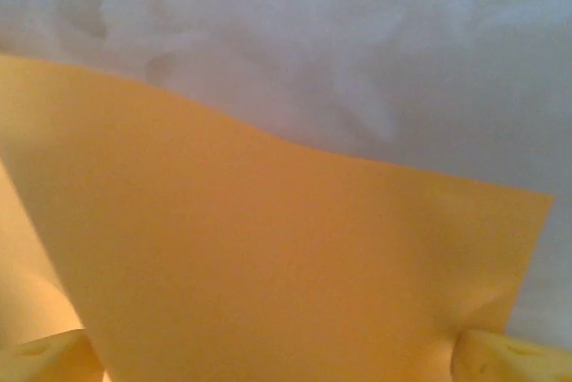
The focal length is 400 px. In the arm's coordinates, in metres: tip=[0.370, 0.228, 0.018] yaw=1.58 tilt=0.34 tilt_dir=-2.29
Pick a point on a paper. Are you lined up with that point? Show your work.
Paper: pixel (264, 285)
Where the gripper would land: (286, 334)
Offset right in the picture ≈ -0.006 m
Offset up in the picture ≈ 0.013 m
Picture right, in the arm's axes = (cos(yaw), sin(yaw)) = (cos(1.58), sin(1.58)) = (-0.009, 1.000)
Picture up, in the arm's axes = (-sin(yaw), cos(yaw)) = (-1.000, -0.009)
Move = offset right * picture right + offset up * picture up = -0.006 * (-0.009, 1.000) + 0.013 * (-1.000, -0.009) = (-0.013, -0.006) m
Goal = tip + move = (0.370, 0.228) + (-0.013, -0.006) = (0.357, 0.222) m
Distance to move = sqrt((-0.013)^2 + (-0.006)^2) = 0.014 m
Lined up (within 0.02 m)? 0.014 < 0.02, so yes
